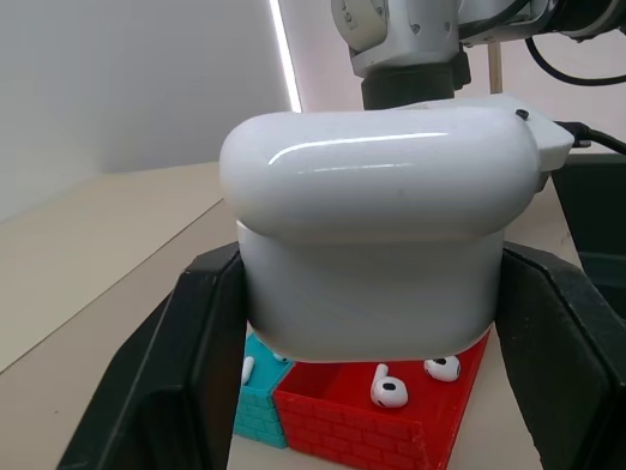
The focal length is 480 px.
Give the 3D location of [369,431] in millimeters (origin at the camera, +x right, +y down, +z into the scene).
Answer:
(23, 79, 189)

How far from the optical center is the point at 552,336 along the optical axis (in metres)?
0.071

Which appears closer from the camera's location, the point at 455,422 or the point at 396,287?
the point at 396,287

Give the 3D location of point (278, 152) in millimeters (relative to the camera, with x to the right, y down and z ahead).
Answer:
(-5, -12, 71)

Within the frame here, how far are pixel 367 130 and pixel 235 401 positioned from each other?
0.173 ft

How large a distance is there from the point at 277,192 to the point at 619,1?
12.19 inches

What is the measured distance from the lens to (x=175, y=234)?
0.521 m

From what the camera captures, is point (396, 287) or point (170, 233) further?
point (170, 233)

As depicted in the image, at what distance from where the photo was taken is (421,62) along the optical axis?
0.806 feet

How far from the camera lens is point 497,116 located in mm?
71

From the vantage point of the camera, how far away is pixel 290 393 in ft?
0.671

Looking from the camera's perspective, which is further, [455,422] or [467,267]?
[455,422]

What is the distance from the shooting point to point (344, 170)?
0.070 meters

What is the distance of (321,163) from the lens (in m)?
0.070

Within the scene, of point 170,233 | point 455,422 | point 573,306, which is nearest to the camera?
point 573,306

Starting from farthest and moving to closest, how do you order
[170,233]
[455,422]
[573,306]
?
1. [170,233]
2. [455,422]
3. [573,306]

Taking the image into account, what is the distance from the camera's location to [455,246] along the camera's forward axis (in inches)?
3.25

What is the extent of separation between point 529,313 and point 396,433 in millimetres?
121

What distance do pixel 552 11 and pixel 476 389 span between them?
0.720 ft

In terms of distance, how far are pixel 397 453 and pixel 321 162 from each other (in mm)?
155

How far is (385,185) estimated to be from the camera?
70mm

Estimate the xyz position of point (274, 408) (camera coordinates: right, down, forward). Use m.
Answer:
(-0.017, 0.078, 0.213)

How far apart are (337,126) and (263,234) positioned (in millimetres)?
21
